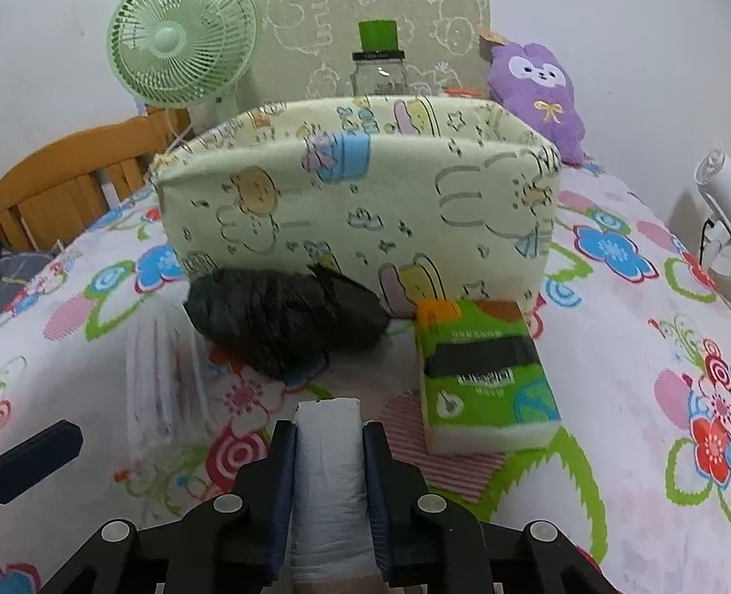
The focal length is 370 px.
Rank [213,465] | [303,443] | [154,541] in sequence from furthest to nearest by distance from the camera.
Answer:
[213,465]
[303,443]
[154,541]

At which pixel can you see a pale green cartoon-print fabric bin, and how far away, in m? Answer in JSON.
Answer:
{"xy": [361, 201], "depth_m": 0.154}

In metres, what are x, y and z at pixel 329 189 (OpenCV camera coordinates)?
(-0.015, -0.046, 0.153)

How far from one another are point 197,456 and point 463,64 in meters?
0.642

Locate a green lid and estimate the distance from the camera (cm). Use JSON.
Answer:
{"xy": [378, 35], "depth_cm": 39.9}

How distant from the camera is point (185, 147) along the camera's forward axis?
183 millimetres

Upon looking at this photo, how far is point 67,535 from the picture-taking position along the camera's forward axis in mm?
97

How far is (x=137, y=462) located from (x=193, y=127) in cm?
67.6

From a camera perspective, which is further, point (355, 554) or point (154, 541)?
point (355, 554)

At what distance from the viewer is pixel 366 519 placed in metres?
0.088

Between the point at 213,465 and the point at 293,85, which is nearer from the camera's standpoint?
the point at 213,465

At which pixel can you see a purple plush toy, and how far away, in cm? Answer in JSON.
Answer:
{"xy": [540, 93], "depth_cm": 41.8}

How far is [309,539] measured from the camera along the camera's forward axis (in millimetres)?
83

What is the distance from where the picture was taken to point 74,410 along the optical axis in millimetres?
155

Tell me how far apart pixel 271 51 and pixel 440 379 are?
0.635 metres

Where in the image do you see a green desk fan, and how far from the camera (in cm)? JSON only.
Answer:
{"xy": [182, 45], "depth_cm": 33.2}

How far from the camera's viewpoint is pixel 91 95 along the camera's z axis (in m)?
0.550

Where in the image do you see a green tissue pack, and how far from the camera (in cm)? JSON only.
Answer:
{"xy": [487, 392], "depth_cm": 13.2}

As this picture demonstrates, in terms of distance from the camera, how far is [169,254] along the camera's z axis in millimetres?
285

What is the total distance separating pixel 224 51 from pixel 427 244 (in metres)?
0.396

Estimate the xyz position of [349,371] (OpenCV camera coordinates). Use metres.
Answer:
(-0.007, 0.035, 0.173)

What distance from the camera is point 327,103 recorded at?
261 millimetres
